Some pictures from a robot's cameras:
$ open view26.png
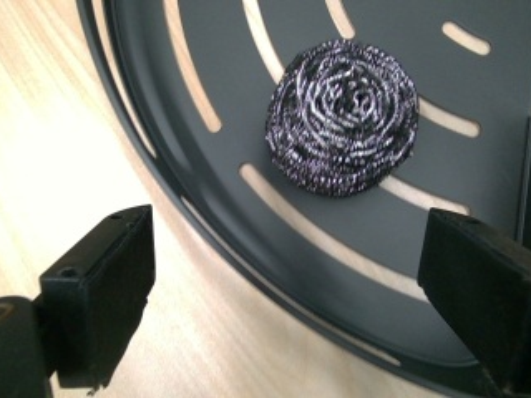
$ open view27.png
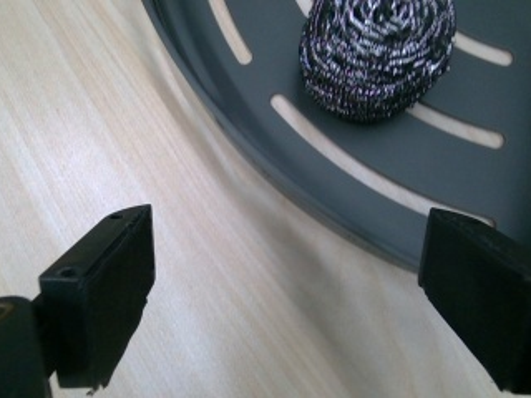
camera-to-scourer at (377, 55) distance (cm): 13.6
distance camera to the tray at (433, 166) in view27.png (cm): 16.9
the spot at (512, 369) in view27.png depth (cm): 6.9
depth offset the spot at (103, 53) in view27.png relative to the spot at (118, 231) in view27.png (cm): 10.0
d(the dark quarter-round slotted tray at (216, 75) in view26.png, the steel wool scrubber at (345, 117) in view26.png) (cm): 7.5
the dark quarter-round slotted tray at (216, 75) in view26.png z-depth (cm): 17.8
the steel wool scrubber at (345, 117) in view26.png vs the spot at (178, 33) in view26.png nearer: steel wool scrubber at (345, 117) in view26.png
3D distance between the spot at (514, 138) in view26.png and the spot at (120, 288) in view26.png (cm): 18.3
